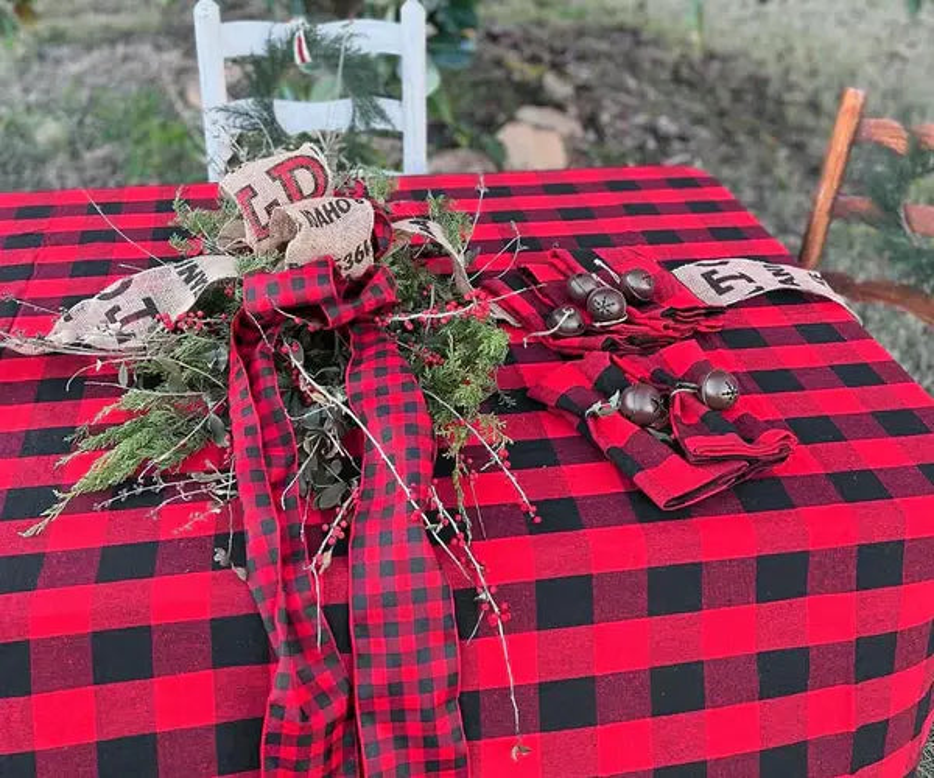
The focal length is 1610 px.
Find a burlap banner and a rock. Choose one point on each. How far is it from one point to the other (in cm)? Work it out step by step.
Burlap banner: pixel (133, 307), depth: about 192.1 cm
Rock: pixel (533, 147), depth: about 446.9 cm
Offset across the image: about 81.7 cm
Depth offset = 446.9 - 192.1 = 254.8 cm
Straight-line distance = sqrt(offset across the image^2 + depth offset^2) = sqrt(81.7^2 + 254.8^2) = 267.6 cm
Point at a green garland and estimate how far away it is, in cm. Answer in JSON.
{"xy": [321, 358], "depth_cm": 192.9}
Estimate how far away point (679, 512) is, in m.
1.812
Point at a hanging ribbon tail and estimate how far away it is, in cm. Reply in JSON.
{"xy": [285, 565], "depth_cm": 171.5}
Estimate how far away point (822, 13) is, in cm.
514.3
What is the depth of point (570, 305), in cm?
207.6
